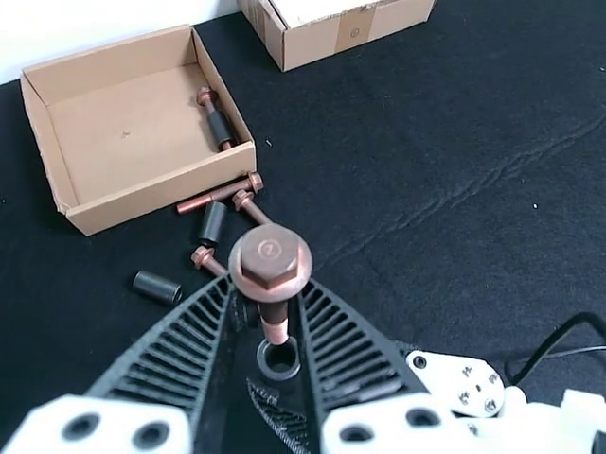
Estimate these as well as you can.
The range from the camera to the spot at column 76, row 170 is 37 cm.
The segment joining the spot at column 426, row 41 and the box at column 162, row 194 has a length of 33 cm.
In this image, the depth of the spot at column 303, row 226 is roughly 36 cm.
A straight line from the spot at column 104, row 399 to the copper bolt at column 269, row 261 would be 5 cm long.
